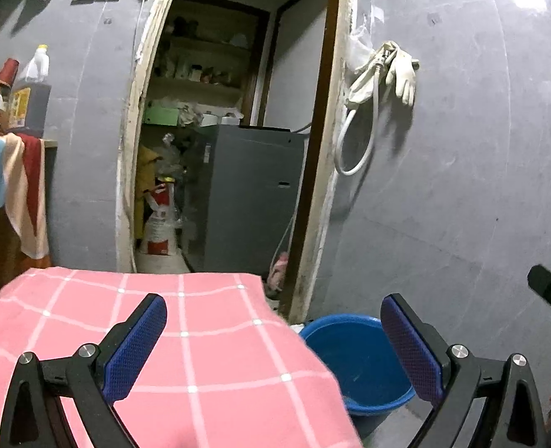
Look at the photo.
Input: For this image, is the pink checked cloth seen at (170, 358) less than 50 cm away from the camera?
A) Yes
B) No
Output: A)
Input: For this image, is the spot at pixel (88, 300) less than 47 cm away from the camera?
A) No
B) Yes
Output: B)
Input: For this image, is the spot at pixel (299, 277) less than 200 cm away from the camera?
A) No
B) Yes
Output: B)
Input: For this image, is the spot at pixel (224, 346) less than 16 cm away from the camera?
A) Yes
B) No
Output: B)
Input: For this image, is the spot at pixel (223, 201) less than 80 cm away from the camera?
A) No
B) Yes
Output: A)
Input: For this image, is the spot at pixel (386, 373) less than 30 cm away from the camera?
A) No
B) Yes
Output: A)
